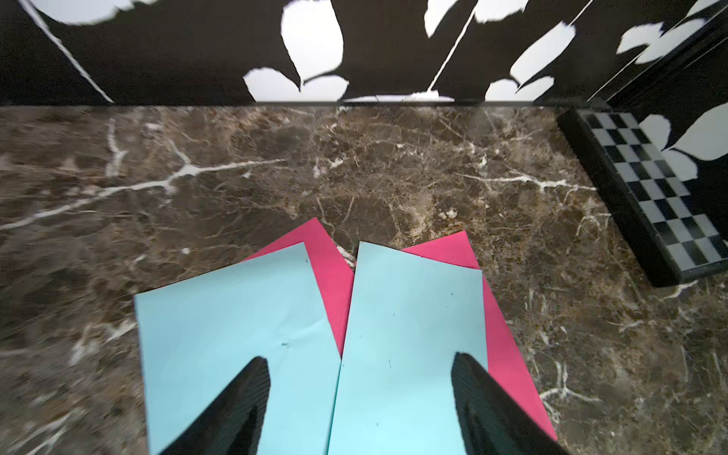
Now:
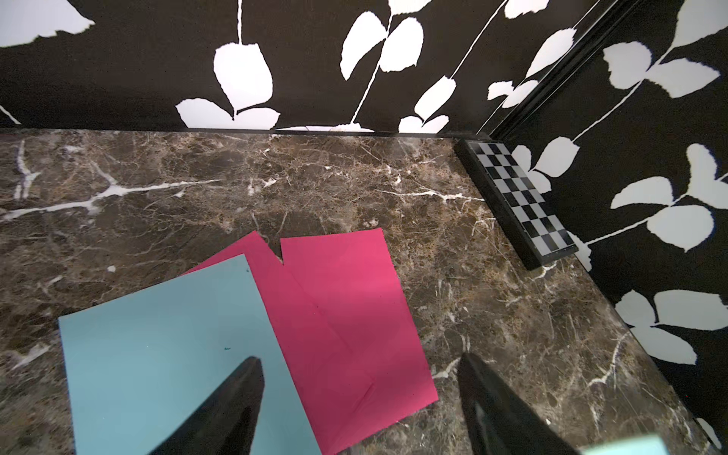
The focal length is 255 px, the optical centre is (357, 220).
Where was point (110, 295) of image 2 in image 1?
[183, 277]
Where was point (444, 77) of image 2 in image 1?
[560, 25]
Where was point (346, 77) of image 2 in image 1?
[429, 34]
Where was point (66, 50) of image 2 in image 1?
[144, 23]
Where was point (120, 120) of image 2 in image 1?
[193, 95]
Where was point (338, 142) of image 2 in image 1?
[413, 114]
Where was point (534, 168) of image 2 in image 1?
[672, 147]
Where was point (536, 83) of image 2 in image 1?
[700, 25]
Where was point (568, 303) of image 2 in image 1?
[712, 337]
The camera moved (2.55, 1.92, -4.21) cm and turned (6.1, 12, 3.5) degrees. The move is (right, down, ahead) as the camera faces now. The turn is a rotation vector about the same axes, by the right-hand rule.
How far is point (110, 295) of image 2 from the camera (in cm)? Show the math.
Match in image 1: (183, 277)
Lens distortion: small
With the camera's turn undone = (183, 277) rotated by (-6.1, -12, -3.5) degrees = (87, 336)
Disparity in y = 336 - 295 = 41 px
Pixels from centre = 336 - 220 = 116 px
Depth = (focal length · move down - pixels from centre · move ahead) / disparity = (255 · 1.92 - 116 · (-4.21)) / 41 = (489.6 - (-488.36)) / 41 = 977.96 / 41 = 23.9 cm
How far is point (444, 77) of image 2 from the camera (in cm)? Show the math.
Match in image 1: (560, 25)
Lens distortion: small, but non-square pixels can throw off triangulation
Depth ≈ 48.5 cm
